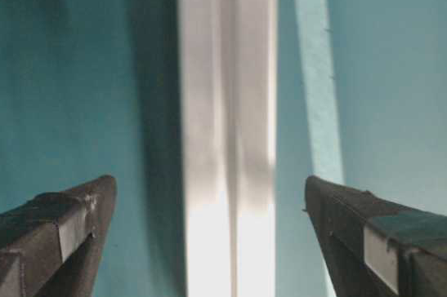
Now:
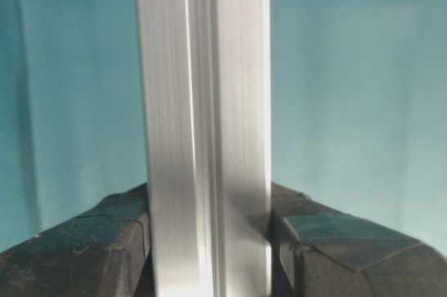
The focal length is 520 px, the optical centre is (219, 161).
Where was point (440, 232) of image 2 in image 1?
out of view
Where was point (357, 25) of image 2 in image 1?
out of view
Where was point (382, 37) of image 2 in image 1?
out of view
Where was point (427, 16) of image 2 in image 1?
out of view
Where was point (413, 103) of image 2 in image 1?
out of view
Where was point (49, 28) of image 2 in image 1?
out of view
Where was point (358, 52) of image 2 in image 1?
out of view
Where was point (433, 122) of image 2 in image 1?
out of view
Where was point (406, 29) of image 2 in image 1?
out of view
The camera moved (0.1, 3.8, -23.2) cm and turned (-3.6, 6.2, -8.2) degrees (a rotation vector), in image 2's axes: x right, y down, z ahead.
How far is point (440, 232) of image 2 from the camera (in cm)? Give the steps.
Same point in image 1: out of view, so can't triangulate
Depth: about 49.6 cm
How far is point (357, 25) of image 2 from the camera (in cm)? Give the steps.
Same point in image 1: out of view, so can't triangulate
Depth: about 45.0 cm
